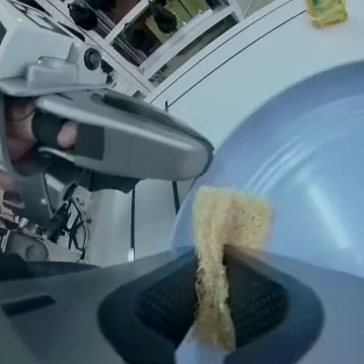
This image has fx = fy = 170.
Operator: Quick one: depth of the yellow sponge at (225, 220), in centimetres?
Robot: 10.2 centimetres
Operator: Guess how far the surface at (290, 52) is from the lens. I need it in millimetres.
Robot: 147 millimetres
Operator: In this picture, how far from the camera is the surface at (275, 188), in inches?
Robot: 4.3 inches
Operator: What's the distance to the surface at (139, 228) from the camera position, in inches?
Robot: 8.1 inches
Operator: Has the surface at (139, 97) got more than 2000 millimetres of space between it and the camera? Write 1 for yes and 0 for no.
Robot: 0
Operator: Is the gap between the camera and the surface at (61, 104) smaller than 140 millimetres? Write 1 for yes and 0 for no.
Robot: 1
